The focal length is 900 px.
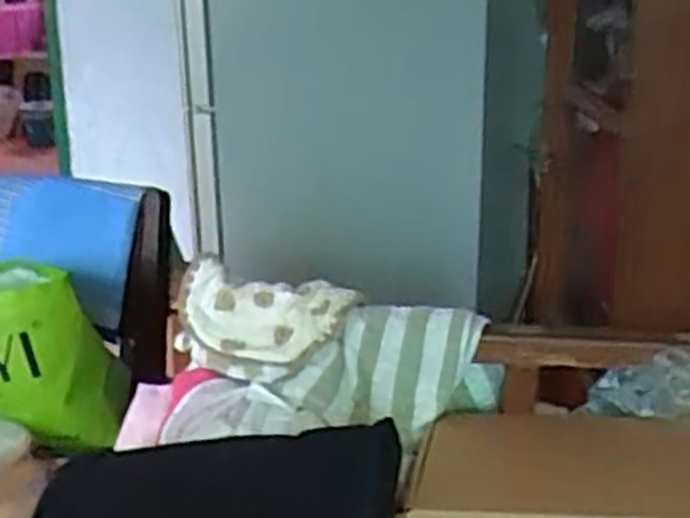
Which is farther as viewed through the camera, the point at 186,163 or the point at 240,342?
the point at 186,163

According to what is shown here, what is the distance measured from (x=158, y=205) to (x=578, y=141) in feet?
2.000

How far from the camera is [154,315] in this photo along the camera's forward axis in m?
1.092

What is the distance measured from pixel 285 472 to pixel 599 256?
823mm

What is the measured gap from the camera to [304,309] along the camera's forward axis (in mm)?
900

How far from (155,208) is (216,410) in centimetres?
28.2

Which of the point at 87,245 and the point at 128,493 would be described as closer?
the point at 128,493

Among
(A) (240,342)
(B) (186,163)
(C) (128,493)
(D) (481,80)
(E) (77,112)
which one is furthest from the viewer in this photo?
(E) (77,112)

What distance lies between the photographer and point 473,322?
90.5cm

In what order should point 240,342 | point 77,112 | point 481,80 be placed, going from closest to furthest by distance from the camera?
1. point 240,342
2. point 481,80
3. point 77,112

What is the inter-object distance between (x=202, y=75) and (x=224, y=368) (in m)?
1.390

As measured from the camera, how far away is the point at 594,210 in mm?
1373

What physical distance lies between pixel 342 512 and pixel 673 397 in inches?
14.33

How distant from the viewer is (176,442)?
2.790ft

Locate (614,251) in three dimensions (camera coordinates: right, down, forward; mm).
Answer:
(416, -11, 1386)

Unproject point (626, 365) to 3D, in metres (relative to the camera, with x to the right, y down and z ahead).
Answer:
(0.281, 0.106, 0.893)

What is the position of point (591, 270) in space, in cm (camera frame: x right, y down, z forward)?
(39.7, 1.9, 144.4)

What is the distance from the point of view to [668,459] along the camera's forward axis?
0.813 m

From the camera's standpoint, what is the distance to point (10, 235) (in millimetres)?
1146

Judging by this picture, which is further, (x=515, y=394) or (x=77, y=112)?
(x=77, y=112)

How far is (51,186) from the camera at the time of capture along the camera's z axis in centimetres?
110.1

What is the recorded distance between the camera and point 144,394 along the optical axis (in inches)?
36.70

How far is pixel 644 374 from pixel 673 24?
0.397 m
